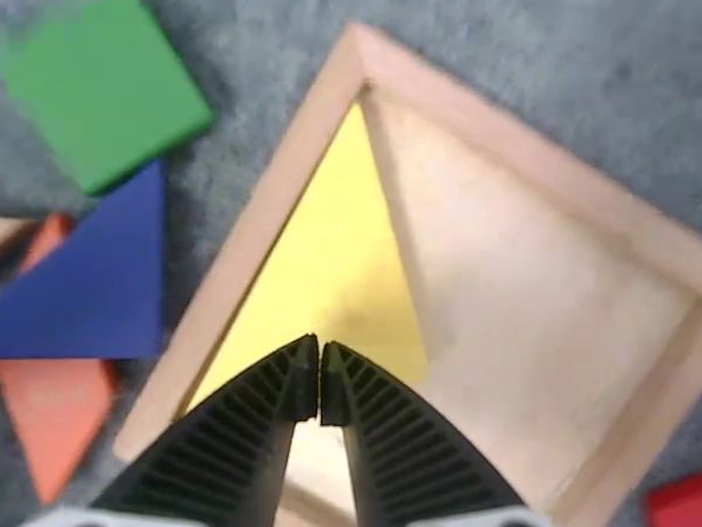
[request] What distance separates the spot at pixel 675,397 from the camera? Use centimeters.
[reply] 13.2
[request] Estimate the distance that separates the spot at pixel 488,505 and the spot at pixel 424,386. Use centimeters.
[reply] 6.2
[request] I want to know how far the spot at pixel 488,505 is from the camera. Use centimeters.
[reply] 7.8
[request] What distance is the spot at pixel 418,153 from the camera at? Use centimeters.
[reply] 13.2
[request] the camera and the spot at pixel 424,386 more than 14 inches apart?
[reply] no
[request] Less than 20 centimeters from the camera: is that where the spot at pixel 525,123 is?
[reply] yes
